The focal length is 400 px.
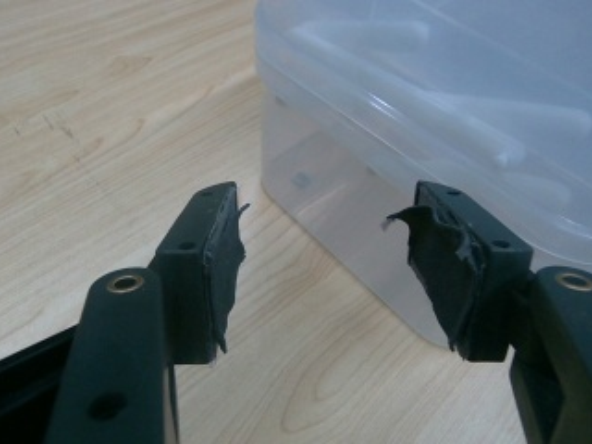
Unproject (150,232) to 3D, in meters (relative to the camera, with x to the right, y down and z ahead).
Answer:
(-0.089, 0.006, 0.244)

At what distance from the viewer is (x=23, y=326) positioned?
206mm

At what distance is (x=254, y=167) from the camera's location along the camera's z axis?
0.921 feet

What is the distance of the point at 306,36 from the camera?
18.1cm

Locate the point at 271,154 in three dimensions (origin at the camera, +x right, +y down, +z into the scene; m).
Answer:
(-0.015, -0.040, 0.238)

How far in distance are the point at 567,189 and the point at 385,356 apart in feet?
0.415

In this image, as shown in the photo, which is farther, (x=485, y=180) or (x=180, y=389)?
(x=180, y=389)

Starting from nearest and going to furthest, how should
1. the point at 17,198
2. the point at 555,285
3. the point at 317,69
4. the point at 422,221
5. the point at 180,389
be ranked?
the point at 555,285
the point at 422,221
the point at 317,69
the point at 180,389
the point at 17,198

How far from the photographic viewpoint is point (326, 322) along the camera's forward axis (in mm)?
223

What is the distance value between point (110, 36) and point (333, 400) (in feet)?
1.132

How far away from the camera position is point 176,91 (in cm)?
31.7

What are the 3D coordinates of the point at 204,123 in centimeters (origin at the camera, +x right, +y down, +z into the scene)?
(-6.9, -7.4, 30.0)

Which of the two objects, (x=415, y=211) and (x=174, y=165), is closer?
(x=415, y=211)

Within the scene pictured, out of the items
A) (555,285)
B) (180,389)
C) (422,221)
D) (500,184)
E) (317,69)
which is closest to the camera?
(555,285)

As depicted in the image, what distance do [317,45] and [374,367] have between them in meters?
0.163

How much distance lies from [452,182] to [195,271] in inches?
4.13

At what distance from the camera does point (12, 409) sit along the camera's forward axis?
0.061 meters

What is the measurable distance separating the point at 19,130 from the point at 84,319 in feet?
0.912

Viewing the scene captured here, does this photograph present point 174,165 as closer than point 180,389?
No

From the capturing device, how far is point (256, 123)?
30.6 cm

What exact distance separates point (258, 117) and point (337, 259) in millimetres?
134

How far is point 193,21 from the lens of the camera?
1.230ft

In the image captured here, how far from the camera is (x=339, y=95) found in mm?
167
